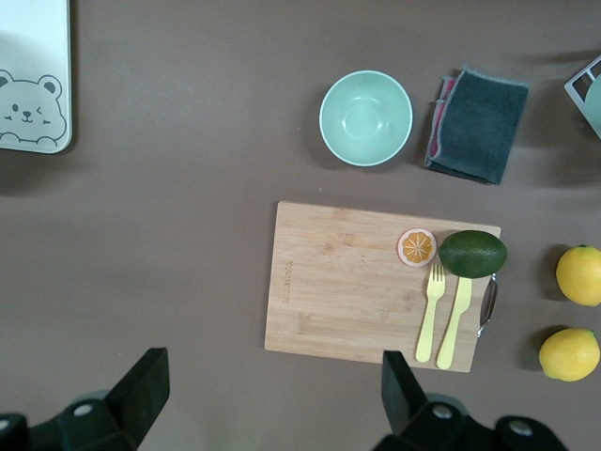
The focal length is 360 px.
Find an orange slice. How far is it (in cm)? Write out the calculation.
Location: (416, 246)
Edge pixels: (397, 247), (436, 247)
Size in the image = 436 - 397 = 39 px
Physical size ≈ 5.6 cm
Distance = focal length · physical size / size in the image = 360 · 5.6 / 39 = 51.7 cm
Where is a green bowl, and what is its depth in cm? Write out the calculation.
Location: (366, 116)
Edge pixels: (365, 70), (365, 165)
Size in the image = 165 - 70 = 95 px
Physical size ≈ 12.1 cm
Distance = focal length · physical size / size in the image = 360 · 12.1 / 95 = 45.9 cm
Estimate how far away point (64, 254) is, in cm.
57.5
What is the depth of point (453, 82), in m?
0.50
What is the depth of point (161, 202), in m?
0.55
